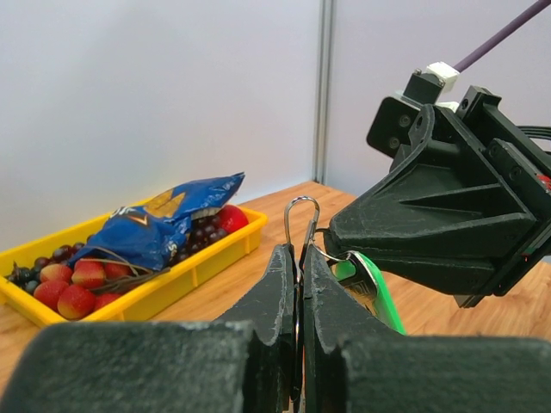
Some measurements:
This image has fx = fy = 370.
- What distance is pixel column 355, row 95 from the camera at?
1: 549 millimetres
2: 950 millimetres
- 2
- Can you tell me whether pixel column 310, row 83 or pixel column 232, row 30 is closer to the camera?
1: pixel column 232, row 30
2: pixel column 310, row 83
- 1
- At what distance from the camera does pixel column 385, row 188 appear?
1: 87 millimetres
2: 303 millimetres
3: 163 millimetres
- 3
